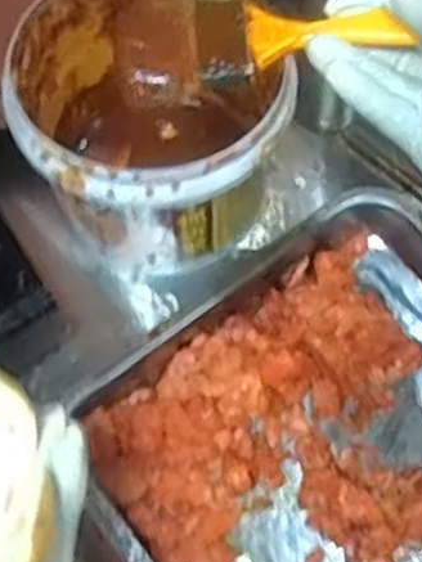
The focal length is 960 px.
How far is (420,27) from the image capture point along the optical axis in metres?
0.447

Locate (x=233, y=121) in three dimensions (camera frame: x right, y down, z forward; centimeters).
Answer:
(1.7, -12.1, 71.7)

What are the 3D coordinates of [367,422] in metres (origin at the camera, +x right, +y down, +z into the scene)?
(0.100, 0.090, 0.618)

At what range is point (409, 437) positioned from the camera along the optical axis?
0.621m

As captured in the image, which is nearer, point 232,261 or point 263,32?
point 263,32

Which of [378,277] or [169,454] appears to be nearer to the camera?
[169,454]

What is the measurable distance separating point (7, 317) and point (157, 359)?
11.4 cm

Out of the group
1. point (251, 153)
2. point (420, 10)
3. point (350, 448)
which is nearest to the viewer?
point (420, 10)

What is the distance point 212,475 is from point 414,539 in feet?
0.417

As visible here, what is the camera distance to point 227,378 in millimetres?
618

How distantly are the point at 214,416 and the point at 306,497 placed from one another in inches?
2.98

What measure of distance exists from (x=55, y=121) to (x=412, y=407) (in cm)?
30.9

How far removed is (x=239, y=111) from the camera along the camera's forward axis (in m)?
0.714

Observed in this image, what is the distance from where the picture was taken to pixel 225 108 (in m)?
0.714

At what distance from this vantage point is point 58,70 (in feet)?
2.113

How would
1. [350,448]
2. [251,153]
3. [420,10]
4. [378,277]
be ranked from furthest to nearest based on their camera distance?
[378,277]
[350,448]
[251,153]
[420,10]

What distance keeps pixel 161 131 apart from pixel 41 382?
205 millimetres

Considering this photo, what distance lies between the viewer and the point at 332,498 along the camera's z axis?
0.598m

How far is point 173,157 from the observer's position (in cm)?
72.6

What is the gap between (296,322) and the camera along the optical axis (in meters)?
0.629

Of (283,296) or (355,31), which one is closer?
(355,31)

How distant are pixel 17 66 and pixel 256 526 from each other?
319 millimetres

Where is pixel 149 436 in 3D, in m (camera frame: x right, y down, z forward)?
(-0.036, 0.094, 0.601)
